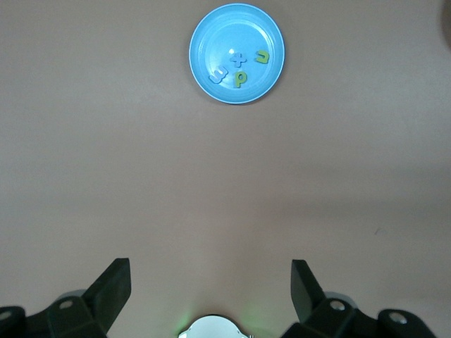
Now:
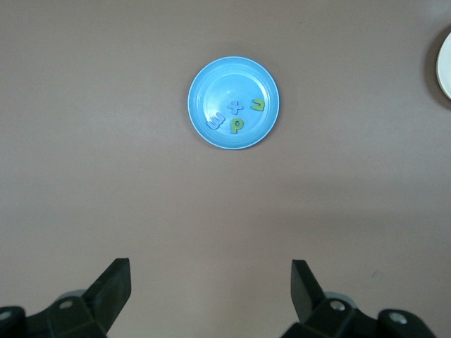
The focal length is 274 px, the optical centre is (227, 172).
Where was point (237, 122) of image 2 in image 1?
[240, 75]
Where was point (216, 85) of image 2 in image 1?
[219, 36]
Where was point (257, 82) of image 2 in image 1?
[261, 32]
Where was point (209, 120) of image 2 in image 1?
[211, 73]
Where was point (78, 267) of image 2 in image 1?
[83, 224]
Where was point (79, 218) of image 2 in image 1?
[83, 176]
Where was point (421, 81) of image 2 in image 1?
[437, 28]
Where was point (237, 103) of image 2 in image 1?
[241, 55]
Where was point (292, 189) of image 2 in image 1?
[297, 146]
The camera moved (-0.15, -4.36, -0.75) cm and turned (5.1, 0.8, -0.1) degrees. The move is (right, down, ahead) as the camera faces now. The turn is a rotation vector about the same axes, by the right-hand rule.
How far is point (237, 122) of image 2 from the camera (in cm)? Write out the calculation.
Match in image 1: (240, 75)
Lens distortion: small
With the camera's turn undone = (240, 75) rotated by (-5.1, -0.8, 0.1) degrees = (236, 102)
Shift in y = 102 - 122 = -20 px
Pixels from centre = 102 - 172 = -70 px
Depth = (focal length × move down - pixels from centre × move ahead) / shift = (274 × (-4.36) - (-70) × (-0.75)) / (-20) = (-1194.64 - 52.5) / (-20) = -1247.14 / (-20) = 62.4 cm
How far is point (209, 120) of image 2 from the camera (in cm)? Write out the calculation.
Match in image 1: (211, 73)
Lens distortion: small
With the camera's turn undone = (211, 73) rotated by (-5.1, -0.8, 0.1) degrees = (208, 100)
Shift in y = 100 - 120 = -20 px
Pixels from centre = 100 - 172 = -72 px
Depth = (focal length × move down - pixels from centre × move ahead) / shift = (274 × (-4.36) - (-72) × (-0.75)) / (-20) = (-1194.64 - 54) / (-20) = -1248.64 / (-20) = 62.4 cm
